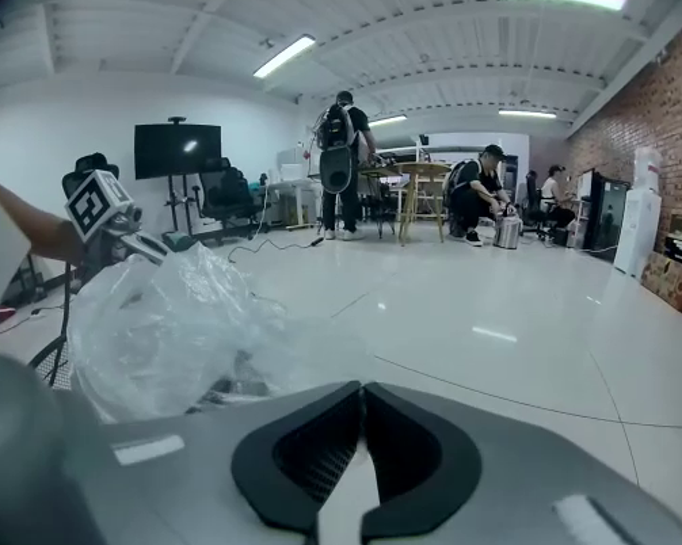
the spot at (522, 125) camera depth - 3.12m
the spot at (216, 210) camera depth - 2.32m
the spot at (312, 199) camera depth - 4.06m
the spot at (522, 368) camera depth - 0.34m
the spot at (412, 132) camera depth - 4.75m
the spot at (536, 369) camera depth - 0.32m
camera-to-spot at (359, 174) distance - 2.16m
